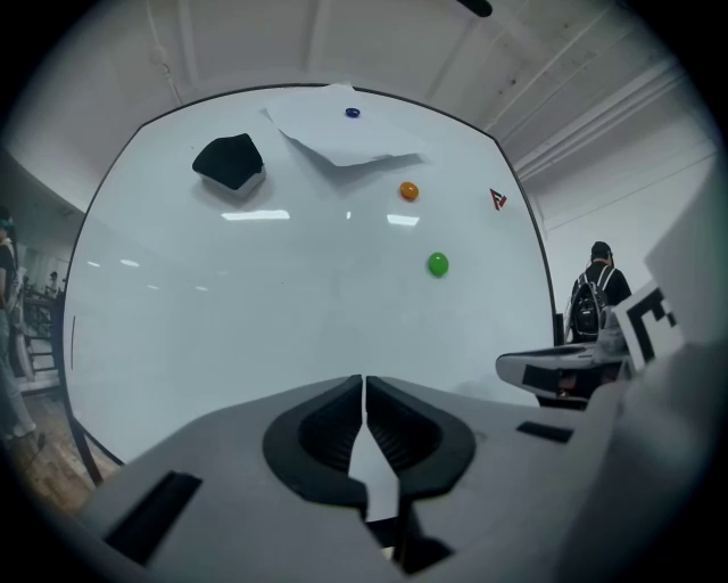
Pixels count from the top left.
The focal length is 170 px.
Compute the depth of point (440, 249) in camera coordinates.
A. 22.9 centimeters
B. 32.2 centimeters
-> A
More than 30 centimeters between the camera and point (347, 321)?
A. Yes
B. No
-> B
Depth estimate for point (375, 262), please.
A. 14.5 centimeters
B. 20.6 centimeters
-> B
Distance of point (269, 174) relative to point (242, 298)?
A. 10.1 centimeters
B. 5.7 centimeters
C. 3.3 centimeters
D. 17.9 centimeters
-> D
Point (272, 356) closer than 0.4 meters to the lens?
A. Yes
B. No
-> A
